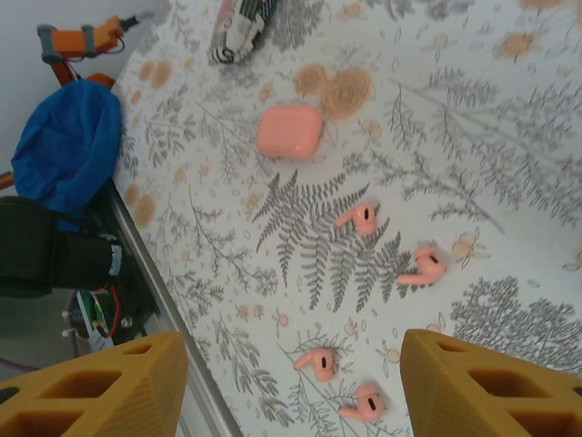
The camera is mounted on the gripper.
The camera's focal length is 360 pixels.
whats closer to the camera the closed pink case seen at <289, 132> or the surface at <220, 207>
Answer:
the closed pink case seen at <289, 132>
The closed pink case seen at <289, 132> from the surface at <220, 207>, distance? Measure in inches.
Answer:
approx. 4.2 inches
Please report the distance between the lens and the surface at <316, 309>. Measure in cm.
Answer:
approx. 26.8 centimeters
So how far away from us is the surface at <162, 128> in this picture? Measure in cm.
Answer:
approx. 43.5 centimeters
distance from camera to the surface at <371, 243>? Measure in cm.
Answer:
approx. 25.4 centimeters
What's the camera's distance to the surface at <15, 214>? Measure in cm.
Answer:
approx. 32.4 centimeters
